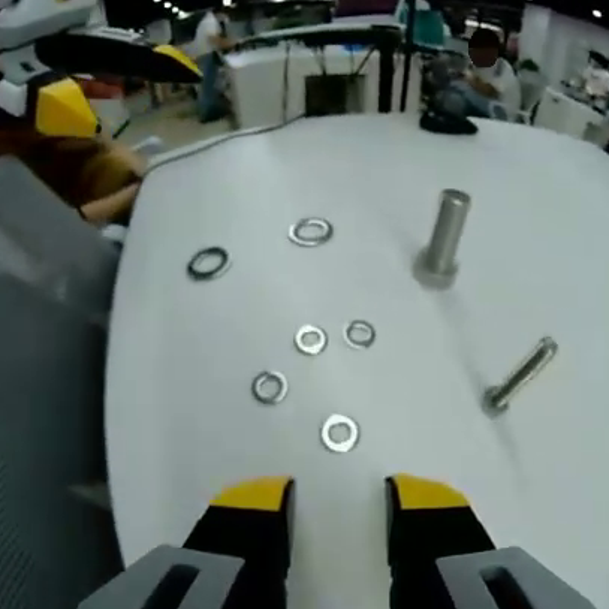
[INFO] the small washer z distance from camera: 0.154 metres
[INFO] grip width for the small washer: 0.019 metres
